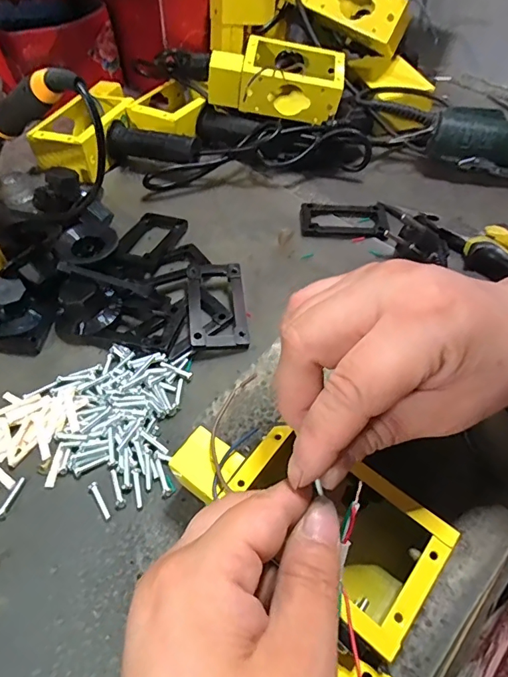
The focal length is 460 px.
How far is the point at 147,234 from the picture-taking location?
40.2cm

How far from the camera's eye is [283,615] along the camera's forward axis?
0.142 metres

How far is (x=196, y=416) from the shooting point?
0.291m

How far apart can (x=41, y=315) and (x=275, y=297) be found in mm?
173

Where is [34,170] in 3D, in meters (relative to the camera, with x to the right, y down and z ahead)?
(-0.224, -0.172, 0.468)

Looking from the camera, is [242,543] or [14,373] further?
[14,373]

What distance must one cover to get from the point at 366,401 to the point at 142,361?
18.8cm

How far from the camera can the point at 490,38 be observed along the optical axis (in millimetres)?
554

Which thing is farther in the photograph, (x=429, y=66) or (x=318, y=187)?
(x=429, y=66)

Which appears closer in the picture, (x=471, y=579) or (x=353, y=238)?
(x=471, y=579)

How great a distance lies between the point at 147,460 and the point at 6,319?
0.152 m

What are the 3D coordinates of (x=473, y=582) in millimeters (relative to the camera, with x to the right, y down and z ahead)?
(111, 123, 231)

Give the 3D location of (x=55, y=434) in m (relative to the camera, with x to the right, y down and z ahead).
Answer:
(-0.122, 0.058, 0.279)

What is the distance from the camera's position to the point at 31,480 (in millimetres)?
264

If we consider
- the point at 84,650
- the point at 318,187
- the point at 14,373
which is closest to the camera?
the point at 84,650

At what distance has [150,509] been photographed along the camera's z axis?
0.254m

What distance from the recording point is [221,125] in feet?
1.539

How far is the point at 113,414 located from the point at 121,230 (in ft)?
0.621

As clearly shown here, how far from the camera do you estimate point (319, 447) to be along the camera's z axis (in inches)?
6.38

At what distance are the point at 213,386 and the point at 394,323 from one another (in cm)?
16.9

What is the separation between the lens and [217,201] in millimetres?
437

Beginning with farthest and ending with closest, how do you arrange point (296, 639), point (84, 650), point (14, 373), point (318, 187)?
point (318, 187)
point (14, 373)
point (84, 650)
point (296, 639)
